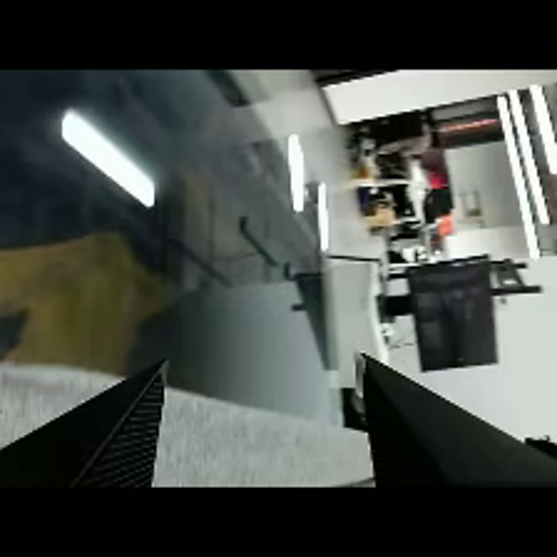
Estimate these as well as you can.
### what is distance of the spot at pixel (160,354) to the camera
It's roughly 588 mm from the lens.

